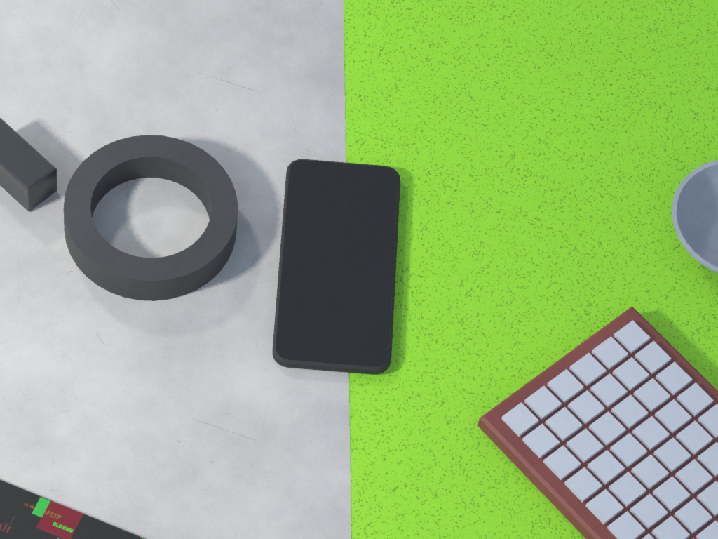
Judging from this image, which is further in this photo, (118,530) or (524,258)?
(524,258)

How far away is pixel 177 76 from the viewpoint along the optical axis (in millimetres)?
1834

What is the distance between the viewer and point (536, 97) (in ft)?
6.06

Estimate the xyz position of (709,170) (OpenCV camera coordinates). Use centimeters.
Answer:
(22.7, -6.4, 180.1)

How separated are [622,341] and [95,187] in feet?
1.13

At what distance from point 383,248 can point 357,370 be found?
0.295 ft

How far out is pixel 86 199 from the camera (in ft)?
5.74

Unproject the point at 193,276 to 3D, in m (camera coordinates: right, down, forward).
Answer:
(-0.103, 0.005, 1.733)

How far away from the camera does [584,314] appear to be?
1.76 m

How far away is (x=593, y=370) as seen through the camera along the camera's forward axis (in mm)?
1720

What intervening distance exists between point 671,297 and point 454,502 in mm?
207

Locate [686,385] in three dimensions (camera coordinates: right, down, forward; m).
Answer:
(0.203, 0.072, 1.722)

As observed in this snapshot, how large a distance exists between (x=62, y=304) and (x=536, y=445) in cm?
30.9

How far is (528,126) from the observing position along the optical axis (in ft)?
6.02

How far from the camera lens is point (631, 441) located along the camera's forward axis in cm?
169.5

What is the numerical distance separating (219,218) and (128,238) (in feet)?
0.20

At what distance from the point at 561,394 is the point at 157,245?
0.900 ft

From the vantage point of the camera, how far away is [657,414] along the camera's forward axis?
1707 mm

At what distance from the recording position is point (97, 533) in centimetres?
164.4
